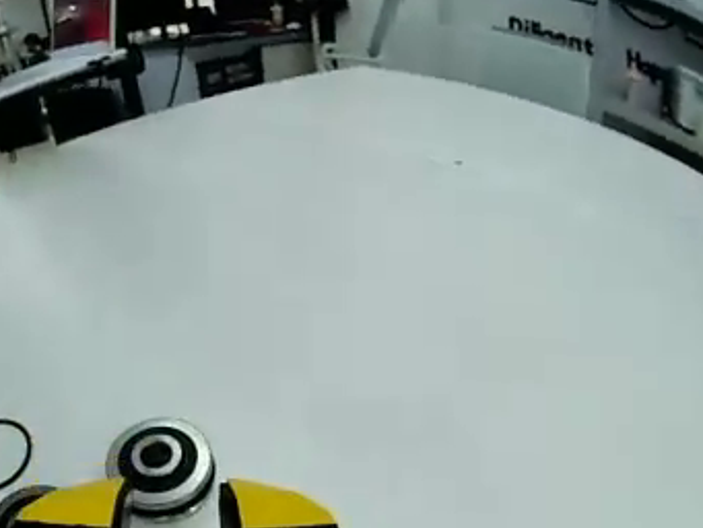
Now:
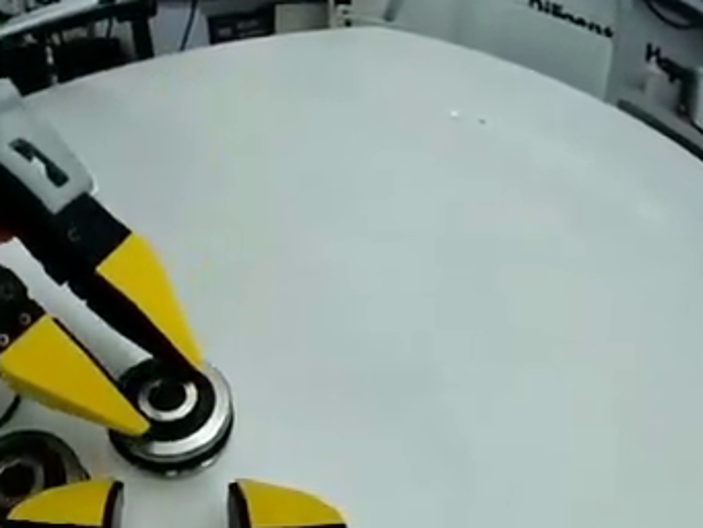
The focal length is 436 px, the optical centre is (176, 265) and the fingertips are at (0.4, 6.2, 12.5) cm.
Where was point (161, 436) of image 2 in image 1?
[152, 488]
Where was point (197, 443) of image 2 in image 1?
[182, 493]
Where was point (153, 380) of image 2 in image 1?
[144, 441]
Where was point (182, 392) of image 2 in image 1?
[169, 451]
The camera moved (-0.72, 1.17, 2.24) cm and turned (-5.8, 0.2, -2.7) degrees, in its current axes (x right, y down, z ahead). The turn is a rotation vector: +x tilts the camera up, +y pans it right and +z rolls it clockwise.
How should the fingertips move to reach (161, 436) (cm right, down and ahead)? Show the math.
Same point in image 1: (152, 488)
Lens distortion: too large to triangulate
Estimated depth ≈ 13.1 cm
Right of the camera ≈ -0.5 cm
Down from the camera ≈ 5.4 cm
From the fingertips = (right, down, depth) - fingertips = (-0.5, 5.4, 13.1) - (0.4, 6.2, 12.5) = (-0.9, -0.8, 0.6) cm
Between the fingers? maybe
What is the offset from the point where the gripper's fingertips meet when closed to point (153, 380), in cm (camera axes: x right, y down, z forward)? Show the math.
Same point in image 1: (144, 441)
Lens distortion: too large to triangulate
Estimated depth ≈ 14.6 cm
Right of the camera ≈ -0.8 cm
Down from the camera ≈ 4.0 cm
From the fingertips = (right, down, depth) - fingertips = (-0.8, 4.0, 14.6) - (0.4, 6.2, 12.5) = (-1.2, -2.2, 2.1) cm
Between the fingers? no
